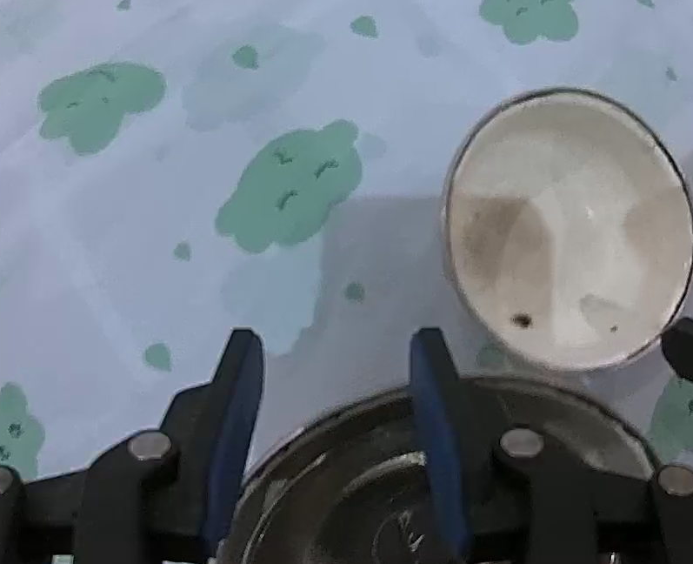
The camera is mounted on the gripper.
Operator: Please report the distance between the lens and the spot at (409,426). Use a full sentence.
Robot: The spot at (409,426) has a depth from the camera of 6.3 in.
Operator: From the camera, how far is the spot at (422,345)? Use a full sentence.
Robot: The camera sees the spot at (422,345) at a depth of 4.7 in.
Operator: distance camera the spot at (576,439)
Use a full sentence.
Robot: The camera sees the spot at (576,439) at a depth of 6.1 in.
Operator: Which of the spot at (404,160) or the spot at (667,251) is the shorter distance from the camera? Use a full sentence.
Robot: Checking the spot at (404,160) against the spot at (667,251), the one with less depth is the spot at (667,251).
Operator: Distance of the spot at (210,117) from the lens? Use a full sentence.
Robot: The distance from the camera to the spot at (210,117) is 9.0 in.
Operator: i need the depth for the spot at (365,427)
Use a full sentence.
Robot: The spot at (365,427) has a depth from the camera of 6.1 in.
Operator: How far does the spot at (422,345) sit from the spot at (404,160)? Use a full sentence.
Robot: The vector from the spot at (404,160) to the spot at (422,345) has a length of 5.1 in.
